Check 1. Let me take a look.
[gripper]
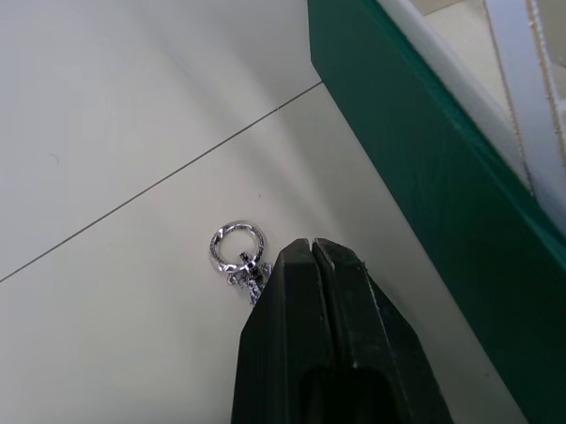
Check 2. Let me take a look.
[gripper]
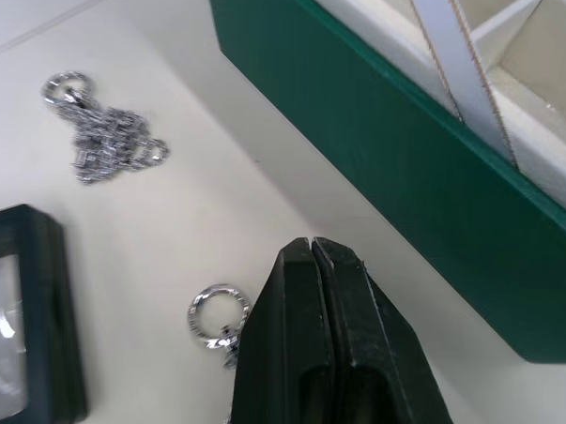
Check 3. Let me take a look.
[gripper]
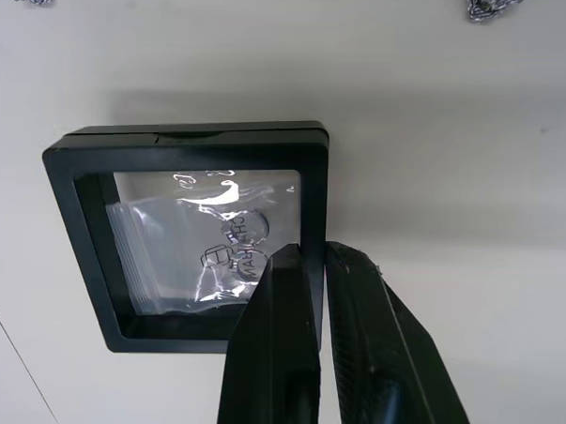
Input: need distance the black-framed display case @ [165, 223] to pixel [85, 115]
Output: 1.7 inches.
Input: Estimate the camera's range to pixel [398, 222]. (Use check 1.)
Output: 5.2 inches.
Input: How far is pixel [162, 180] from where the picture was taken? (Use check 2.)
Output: 5.6 inches.
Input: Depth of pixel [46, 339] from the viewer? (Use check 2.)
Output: 4.1 inches.
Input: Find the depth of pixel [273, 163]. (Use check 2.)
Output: 5.7 inches.
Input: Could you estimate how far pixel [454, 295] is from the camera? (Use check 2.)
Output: 4.9 inches.
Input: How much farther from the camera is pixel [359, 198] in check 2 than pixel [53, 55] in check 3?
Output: 1.3 inches.
